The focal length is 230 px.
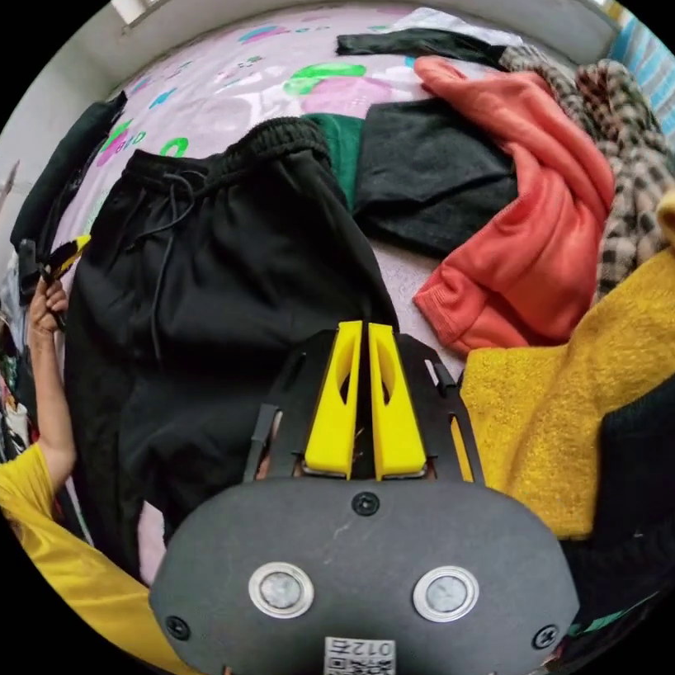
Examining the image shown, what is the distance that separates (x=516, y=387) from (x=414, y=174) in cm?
21.8

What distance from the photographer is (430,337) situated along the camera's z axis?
19.9 cm

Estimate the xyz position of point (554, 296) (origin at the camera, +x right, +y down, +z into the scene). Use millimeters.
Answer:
(172, -30, 130)

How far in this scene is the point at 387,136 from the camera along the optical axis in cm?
19.6

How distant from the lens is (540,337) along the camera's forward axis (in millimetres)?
157

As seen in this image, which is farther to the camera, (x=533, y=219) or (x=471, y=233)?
(x=471, y=233)

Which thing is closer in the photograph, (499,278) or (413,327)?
(499,278)

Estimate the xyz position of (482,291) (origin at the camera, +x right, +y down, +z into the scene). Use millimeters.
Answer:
(125, -39, 172)

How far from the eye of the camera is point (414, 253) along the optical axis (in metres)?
0.203

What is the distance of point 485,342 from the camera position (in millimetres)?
174

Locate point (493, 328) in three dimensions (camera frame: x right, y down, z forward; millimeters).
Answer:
(133, -6, 170)

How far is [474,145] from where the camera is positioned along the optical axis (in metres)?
0.166

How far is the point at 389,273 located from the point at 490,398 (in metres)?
0.140

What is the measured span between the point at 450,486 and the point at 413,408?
0.030 m

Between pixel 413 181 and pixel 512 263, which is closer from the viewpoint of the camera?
pixel 512 263

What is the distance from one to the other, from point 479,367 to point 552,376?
6.0 cm

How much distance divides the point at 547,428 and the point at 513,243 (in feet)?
0.449

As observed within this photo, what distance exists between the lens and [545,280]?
0.130 metres

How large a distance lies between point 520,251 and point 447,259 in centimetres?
6.3

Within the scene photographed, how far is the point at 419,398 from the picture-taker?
0.249 feet

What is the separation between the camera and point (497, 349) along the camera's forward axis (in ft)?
0.536
